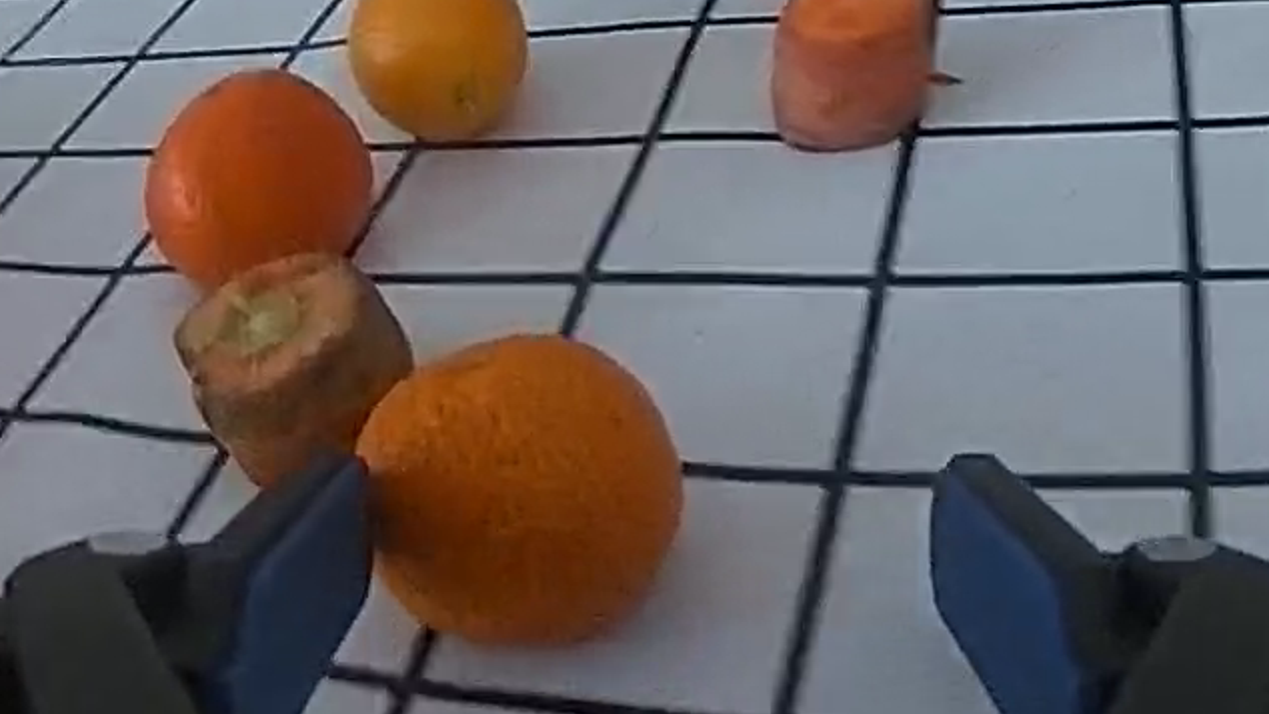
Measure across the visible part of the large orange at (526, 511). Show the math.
Physical size ~ 3.7 cm
Edge pixels: (496, 339), (551, 646)
Size in pixels = sqrt((551 - 496)**2 + (646 - 339)**2) = 312 px
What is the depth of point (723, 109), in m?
0.275
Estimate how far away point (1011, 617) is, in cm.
10.5
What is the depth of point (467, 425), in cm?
16.5
